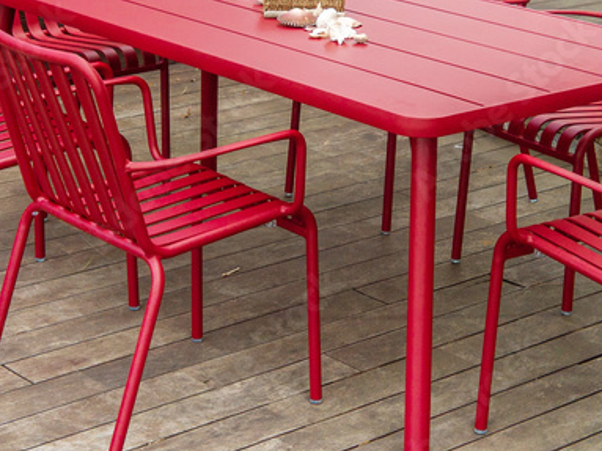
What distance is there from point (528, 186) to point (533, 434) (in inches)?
58.3

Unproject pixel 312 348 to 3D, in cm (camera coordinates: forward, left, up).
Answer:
(311, -2, -26)

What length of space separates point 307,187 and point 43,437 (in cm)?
172

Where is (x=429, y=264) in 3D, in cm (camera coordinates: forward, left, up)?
(277, -25, -8)

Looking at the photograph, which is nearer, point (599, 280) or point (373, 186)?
point (599, 280)

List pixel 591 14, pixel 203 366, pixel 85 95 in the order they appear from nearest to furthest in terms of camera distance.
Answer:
pixel 85 95 → pixel 203 366 → pixel 591 14

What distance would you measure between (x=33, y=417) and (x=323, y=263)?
1125 millimetres

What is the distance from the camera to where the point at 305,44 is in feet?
10.5

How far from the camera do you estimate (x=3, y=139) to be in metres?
3.44

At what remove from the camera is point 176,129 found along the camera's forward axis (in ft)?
16.8

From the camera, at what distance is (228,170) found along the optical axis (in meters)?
4.73

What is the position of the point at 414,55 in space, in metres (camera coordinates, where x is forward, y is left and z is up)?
(3.16, -0.25, 0.38)

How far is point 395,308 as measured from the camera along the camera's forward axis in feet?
12.0

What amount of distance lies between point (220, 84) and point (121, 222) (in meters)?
3.04

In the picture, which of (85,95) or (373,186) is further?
(373,186)

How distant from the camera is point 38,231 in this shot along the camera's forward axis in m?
3.96

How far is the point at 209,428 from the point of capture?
3051mm

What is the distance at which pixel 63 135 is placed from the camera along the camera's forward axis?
109 inches

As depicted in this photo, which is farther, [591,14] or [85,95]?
[591,14]

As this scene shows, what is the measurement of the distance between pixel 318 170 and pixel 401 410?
66.7 inches

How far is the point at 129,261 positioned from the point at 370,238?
2.80 ft

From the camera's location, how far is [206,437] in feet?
9.88

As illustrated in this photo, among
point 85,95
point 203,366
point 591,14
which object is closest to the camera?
point 85,95
